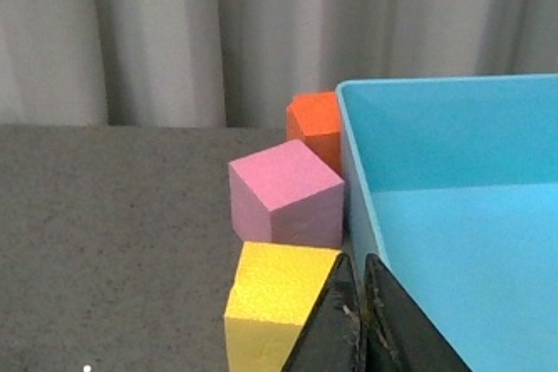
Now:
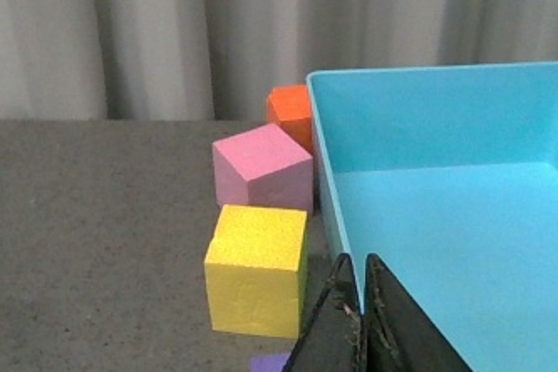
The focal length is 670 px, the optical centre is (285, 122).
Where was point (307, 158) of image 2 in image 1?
[337, 182]
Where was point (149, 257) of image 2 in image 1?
[157, 293]
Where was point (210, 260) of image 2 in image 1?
[231, 313]
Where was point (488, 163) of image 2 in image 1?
[533, 182]
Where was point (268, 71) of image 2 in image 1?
[287, 73]
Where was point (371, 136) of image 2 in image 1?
[405, 152]
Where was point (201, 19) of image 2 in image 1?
[214, 16]
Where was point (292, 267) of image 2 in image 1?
hidden
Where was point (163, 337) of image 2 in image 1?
out of view
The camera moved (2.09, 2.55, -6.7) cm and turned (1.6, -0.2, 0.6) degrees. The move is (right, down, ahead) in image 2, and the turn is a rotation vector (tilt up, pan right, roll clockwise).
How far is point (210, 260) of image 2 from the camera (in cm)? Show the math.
Same point in image 1: (231, 313)
Lens distortion: small
Without the rotation = (231, 313) rotated by (-1.6, 0.2, -0.6) degrees = (235, 334)
Parallax in y = 334 - 260 = 74 px
Pixels from centre = 334 - 122 = 212 px
Depth = (focal length * move down - pixels from centre * move ahead) / parallax = (670 * 2.55 - 212 * (-6.7)) / 74 = (1708.5 - (-1420.4)) / 74 = 3128.9 / 74 = 42.3 cm
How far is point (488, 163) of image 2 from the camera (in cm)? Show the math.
Same point in image 1: (533, 182)
Lens distortion: small
Without the rotation = (533, 182) rotated by (-1.6, 0.2, -0.6) degrees = (537, 198)
Parallax in x = 537 - 488 = 49 px
Pixels from centre = 537 - 285 = 252 px
Depth = (focal length * move right - pixels from centre * move ahead) / parallax = (670 * 2.09 - 252 * (-6.7)) / 49 = (1400.3 - (-1688.4)) / 49 = 3088.7 / 49 = 63.0 cm
